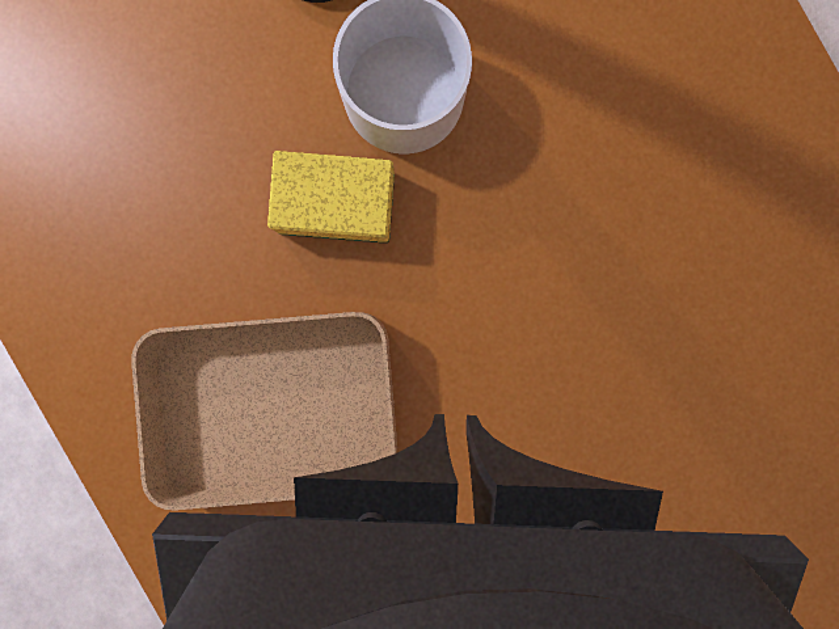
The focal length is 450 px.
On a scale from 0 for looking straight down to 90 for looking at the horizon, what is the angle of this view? 1 deg.
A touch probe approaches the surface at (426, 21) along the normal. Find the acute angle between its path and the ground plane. 0 deg.
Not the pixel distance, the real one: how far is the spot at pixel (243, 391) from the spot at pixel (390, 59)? 32.8 cm.
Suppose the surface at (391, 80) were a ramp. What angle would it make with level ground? 0 deg.
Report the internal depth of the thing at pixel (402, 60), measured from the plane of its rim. 5.0 cm.
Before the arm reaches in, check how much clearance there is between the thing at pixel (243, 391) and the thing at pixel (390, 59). 14.8 cm.
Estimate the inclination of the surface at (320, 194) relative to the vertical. 90 deg.
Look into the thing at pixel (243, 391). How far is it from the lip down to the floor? 3.2 cm.
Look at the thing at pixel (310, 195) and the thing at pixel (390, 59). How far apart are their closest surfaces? 1.7 cm.
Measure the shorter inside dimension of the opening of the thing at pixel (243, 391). 14.4 cm.
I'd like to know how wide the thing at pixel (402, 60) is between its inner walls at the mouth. 10.2 cm.
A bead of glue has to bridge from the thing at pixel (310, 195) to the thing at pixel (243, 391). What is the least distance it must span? 6.5 cm.
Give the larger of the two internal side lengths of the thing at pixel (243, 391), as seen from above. 20.4 cm.
